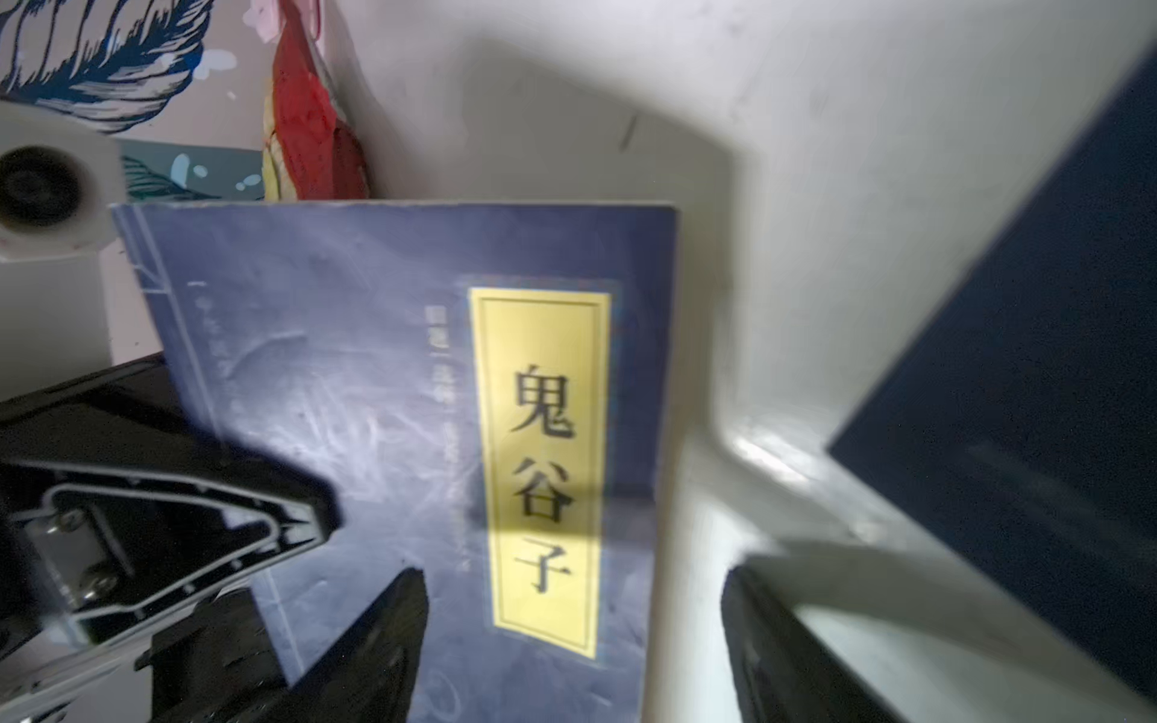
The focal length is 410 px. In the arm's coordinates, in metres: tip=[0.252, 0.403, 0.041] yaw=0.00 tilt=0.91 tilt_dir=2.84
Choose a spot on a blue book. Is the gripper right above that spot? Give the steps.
Blue book: at (423, 350)
Going straight down, the gripper lands at: (588, 582)
Offset right in the image ≈ -0.025 m
Offset up in the image ≈ 0.052 m
Image right, in the arm's axes = (cos(yaw), sin(yaw)) = (cos(0.00), sin(0.00)) = (1.000, 0.000)
Image up, in the arm's axes = (-sin(yaw), cos(yaw)) = (0.000, 1.000)
Move = offset right × image right + offset up × image up = -0.025 × (1.000, 0.000) + 0.052 × (0.000, 1.000) = (-0.025, 0.052) m
Target = tip + move = (0.252, 0.403) + (-0.025, 0.052) = (0.227, 0.455) m
Distance to move = √((-0.025)² + 0.052²) = 0.058 m
Lined up (within 0.02 m)? 0.058 ≥ 0.02, so no
